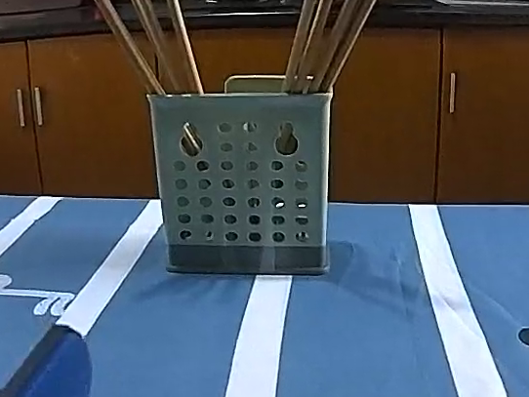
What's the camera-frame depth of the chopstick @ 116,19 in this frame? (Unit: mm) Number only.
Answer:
374
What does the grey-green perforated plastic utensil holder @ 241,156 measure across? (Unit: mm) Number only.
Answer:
125
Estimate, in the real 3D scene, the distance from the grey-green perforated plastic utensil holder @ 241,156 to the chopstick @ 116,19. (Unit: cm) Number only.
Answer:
13.0
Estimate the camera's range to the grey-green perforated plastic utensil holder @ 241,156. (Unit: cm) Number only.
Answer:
42.4
